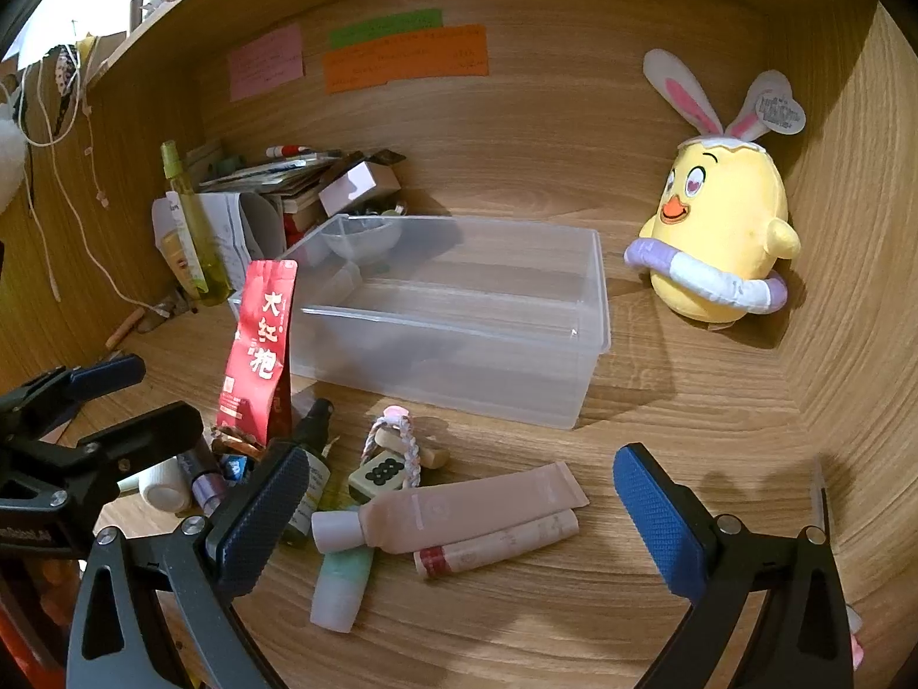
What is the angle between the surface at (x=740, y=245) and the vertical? 21 deg
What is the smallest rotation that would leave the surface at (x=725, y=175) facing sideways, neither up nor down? 38 deg
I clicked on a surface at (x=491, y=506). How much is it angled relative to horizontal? 15 deg
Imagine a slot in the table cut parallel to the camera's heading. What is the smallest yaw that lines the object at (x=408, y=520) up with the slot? 77 deg
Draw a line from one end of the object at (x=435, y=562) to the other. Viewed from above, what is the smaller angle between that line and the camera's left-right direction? 15 deg
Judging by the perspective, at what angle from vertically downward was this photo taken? 51 deg
